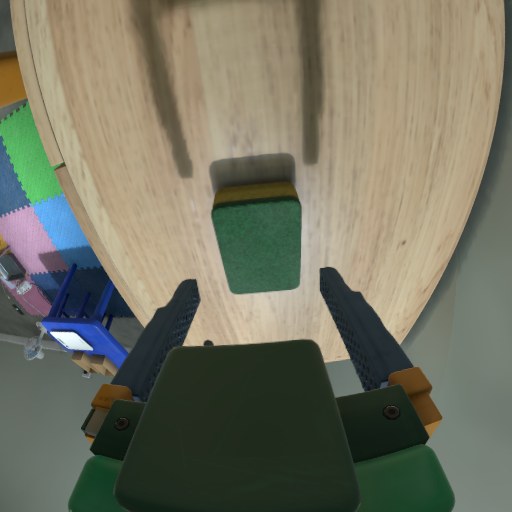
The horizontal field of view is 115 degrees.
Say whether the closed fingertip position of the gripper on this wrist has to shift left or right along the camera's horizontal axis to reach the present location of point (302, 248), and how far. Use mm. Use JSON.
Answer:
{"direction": "right", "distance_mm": 43}

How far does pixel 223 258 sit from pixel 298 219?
0.07m

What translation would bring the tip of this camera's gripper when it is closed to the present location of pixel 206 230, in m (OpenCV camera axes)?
(-0.046, -0.042, 0.057)

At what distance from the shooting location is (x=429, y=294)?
30.7 cm

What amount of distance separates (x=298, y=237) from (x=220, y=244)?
0.196ft

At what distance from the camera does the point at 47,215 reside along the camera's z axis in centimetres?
105.9

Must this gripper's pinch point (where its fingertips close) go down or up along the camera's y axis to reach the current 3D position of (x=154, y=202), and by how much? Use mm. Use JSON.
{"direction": "up", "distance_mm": 65}

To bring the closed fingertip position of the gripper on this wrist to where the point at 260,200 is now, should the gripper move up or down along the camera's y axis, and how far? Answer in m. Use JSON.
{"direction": "up", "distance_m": 0.057}

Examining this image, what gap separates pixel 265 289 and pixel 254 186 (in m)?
0.09

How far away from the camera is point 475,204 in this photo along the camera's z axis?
0.22 metres

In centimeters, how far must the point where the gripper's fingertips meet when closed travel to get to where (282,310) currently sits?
15.1

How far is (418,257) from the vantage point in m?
0.26

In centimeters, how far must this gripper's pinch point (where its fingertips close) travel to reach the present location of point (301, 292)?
13.0

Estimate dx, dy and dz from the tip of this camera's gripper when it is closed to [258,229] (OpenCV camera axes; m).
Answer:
(0.000, -0.039, 0.019)

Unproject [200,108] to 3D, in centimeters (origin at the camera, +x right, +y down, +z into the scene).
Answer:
(-3.8, -10.2, 15.4)

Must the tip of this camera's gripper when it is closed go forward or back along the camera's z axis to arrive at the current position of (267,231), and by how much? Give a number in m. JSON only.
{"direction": "forward", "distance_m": 0.021}

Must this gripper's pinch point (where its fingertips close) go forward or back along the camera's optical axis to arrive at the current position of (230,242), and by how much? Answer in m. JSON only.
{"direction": "forward", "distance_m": 0.026}

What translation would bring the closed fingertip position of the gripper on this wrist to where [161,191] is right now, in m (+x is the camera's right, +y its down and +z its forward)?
(-0.079, -0.072, 0.029)

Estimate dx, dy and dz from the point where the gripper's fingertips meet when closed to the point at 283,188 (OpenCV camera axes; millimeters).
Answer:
(19, -69, 17)

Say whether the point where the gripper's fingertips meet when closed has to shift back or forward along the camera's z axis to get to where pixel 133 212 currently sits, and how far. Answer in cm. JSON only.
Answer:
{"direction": "forward", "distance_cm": 4.0}
